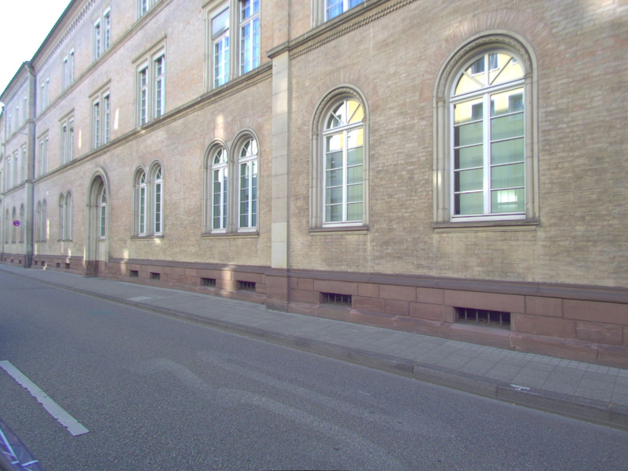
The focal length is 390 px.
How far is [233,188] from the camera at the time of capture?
1104 cm

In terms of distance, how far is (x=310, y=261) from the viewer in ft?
27.5

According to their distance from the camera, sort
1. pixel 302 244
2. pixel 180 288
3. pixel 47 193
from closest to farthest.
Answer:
pixel 302 244
pixel 180 288
pixel 47 193

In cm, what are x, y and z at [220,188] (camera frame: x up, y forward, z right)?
(137, 1164, -280)

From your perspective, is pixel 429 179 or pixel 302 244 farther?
pixel 302 244

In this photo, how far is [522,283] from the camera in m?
5.55

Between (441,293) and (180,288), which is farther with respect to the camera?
(180,288)

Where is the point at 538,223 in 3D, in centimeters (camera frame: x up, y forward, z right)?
(16, 542, 308)

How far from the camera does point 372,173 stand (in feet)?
24.2

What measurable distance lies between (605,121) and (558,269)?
1903mm

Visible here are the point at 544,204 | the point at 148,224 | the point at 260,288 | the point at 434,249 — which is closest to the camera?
the point at 544,204

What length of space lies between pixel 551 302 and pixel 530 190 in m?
1.56

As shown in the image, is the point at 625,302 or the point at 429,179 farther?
the point at 429,179

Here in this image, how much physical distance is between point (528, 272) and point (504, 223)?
29.4 inches

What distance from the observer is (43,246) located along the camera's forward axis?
25.2m

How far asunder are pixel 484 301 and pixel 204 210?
864 centimetres

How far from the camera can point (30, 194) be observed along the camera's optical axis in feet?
89.4

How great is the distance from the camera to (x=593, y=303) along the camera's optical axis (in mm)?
4947

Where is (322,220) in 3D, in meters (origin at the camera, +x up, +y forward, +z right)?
(0.31, 8.42, 0.18)

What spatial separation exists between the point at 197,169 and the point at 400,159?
749 cm

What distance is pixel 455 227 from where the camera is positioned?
624 centimetres

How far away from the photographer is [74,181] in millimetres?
20919

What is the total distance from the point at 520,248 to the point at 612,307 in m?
1.26
